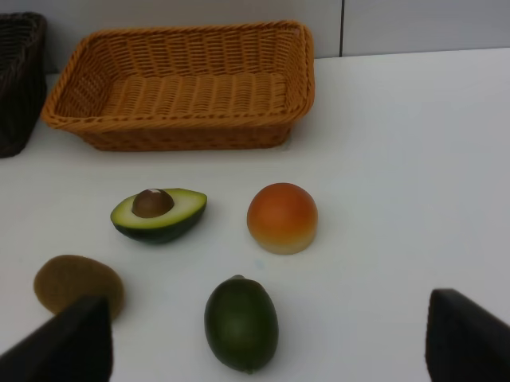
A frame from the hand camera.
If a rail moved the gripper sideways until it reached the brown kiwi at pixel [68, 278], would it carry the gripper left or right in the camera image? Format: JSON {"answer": "left"}
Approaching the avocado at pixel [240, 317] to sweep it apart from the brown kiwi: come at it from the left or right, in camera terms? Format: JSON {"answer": "left"}
